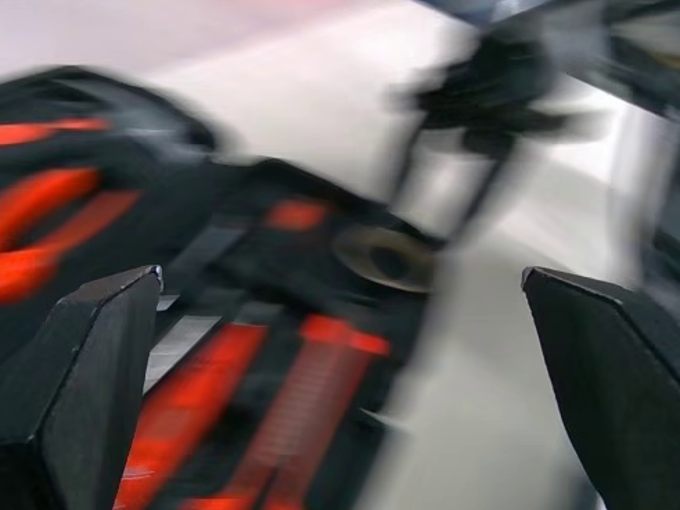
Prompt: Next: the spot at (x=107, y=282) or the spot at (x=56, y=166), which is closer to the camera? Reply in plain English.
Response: Between the spot at (x=107, y=282) and the spot at (x=56, y=166), the lens is nearest to the spot at (x=107, y=282).

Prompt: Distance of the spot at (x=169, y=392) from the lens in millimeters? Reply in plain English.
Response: The distance from the camera to the spot at (x=169, y=392) comes out to 212 millimetres.

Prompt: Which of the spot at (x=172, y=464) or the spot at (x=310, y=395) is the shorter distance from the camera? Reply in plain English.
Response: Out of the spot at (x=172, y=464) and the spot at (x=310, y=395), closest to the camera is the spot at (x=172, y=464).

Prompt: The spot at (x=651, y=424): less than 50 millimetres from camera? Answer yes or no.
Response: No

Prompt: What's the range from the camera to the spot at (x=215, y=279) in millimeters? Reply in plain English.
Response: From the lens, the spot at (x=215, y=279) is about 261 millimetres away.

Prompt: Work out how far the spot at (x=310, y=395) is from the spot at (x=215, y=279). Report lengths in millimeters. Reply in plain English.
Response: The straight-line distance between the spot at (x=310, y=395) and the spot at (x=215, y=279) is 74 millimetres.

